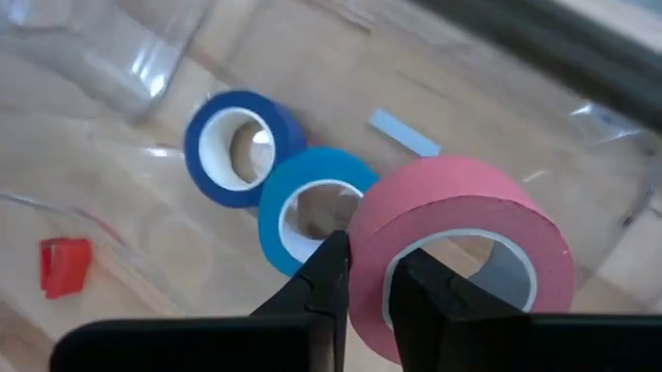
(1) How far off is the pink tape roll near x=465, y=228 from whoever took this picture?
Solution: 8.3 cm
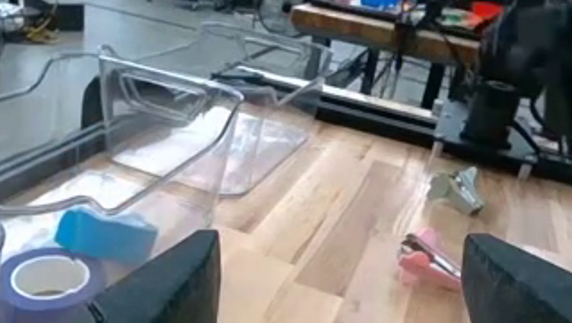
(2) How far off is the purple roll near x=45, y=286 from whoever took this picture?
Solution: 33.2 cm
